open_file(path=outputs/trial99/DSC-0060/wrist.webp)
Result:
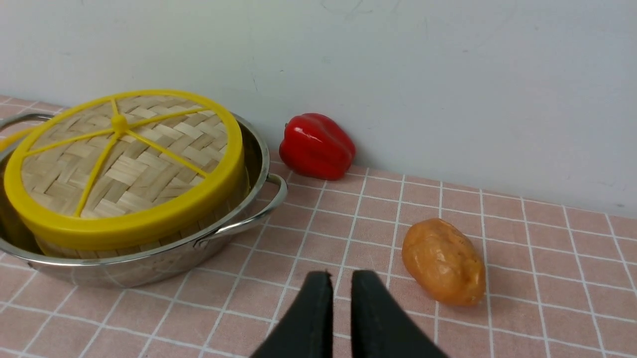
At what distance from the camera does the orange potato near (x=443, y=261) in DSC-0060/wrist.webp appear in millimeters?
394
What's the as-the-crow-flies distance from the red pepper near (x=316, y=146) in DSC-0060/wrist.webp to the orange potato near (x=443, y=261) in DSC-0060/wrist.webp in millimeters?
211
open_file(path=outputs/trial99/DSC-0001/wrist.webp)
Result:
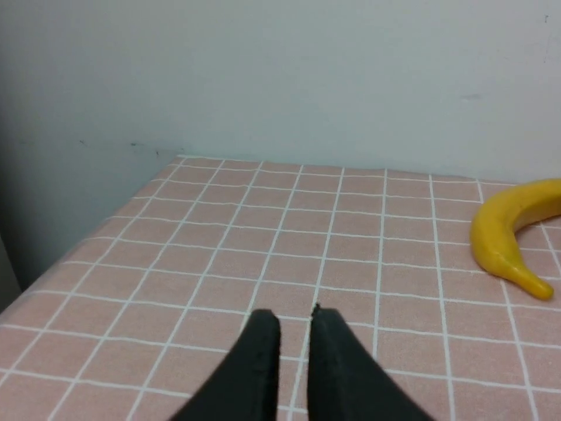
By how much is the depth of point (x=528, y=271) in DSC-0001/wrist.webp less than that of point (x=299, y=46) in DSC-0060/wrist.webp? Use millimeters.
132
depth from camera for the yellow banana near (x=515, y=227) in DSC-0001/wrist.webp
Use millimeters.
438
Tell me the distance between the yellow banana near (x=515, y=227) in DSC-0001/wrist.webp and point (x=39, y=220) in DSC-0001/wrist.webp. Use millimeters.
594
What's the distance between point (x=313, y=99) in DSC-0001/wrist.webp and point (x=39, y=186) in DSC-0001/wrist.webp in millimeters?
385
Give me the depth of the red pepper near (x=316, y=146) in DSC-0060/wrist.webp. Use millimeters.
532
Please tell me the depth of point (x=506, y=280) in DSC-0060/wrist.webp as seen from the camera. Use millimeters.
451
